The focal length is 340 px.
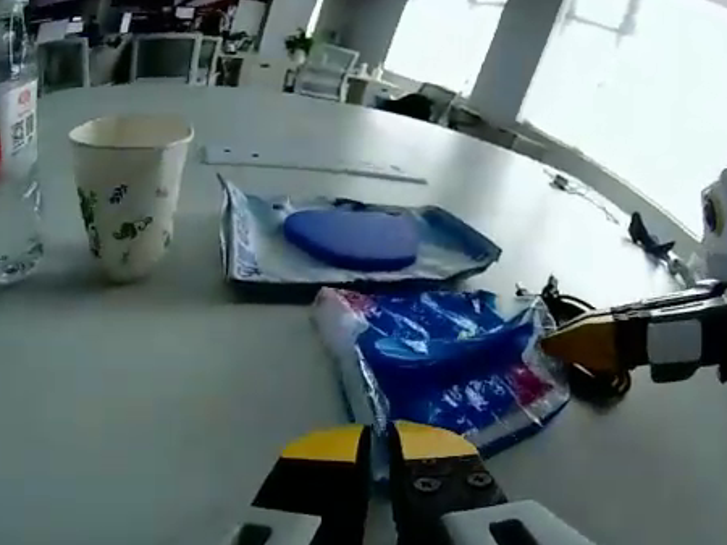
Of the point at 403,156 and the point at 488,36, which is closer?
the point at 403,156

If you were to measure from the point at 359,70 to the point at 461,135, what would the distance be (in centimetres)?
255.5

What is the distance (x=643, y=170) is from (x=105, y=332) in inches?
97.98

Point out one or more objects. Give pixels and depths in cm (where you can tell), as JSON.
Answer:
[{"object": "worktop", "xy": [60, 398]}, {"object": "blue packet", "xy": [440, 358], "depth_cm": 15.4}, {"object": "paper cup", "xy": [130, 193], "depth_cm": 13.0}]

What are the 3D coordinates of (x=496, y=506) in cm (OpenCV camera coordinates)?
(2.9, 5.2, 5.9)

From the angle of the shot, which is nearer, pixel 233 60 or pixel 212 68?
pixel 212 68

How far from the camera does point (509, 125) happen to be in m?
2.42

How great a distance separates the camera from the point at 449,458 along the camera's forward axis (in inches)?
3.29

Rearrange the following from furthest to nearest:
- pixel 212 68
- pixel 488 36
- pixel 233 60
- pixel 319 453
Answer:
pixel 488 36
pixel 233 60
pixel 212 68
pixel 319 453

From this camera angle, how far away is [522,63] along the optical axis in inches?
87.66

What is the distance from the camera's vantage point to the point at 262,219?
0.24m

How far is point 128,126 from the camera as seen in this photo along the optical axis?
0.15 metres

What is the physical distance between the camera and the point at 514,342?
7.09 inches

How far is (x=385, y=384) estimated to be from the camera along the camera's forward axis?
0.14 metres

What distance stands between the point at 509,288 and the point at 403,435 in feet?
0.72

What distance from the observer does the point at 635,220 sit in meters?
0.80

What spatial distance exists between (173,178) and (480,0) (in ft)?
12.41

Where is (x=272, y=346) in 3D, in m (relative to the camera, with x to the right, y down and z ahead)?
(-0.045, 0.036, 0.161)
